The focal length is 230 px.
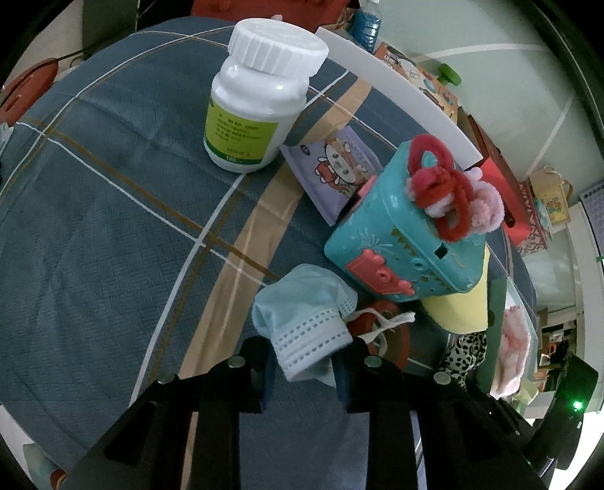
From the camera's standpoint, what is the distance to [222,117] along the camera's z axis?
112 mm

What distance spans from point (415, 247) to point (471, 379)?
0.775ft

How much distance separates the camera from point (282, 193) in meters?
0.165

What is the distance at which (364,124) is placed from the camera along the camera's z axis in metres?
0.239

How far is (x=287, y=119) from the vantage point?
0.119m

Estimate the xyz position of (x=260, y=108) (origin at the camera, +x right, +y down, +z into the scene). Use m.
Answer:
(-0.021, -0.072, 0.105)

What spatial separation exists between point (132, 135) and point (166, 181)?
58 mm

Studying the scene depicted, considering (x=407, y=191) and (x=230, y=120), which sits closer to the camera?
(x=407, y=191)

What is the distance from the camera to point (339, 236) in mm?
141

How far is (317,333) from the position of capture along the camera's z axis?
79 millimetres

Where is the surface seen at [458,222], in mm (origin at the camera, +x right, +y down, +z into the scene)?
(65, -10, 81)

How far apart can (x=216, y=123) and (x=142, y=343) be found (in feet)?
0.434

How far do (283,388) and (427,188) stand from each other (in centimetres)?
12.9

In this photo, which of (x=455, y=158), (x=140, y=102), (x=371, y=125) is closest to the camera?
(x=140, y=102)

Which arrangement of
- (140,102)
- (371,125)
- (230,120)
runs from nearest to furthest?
(230,120) < (140,102) < (371,125)

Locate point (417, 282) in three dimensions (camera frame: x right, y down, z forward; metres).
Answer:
(0.064, 0.020, 0.117)

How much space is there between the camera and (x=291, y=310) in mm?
87

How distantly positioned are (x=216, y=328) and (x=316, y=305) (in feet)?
0.215

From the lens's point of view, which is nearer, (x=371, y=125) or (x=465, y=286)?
(x=465, y=286)

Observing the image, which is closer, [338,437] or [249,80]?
[249,80]

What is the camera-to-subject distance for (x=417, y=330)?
173 mm

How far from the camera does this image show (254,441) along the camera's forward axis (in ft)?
0.327

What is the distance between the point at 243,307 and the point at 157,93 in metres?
0.200
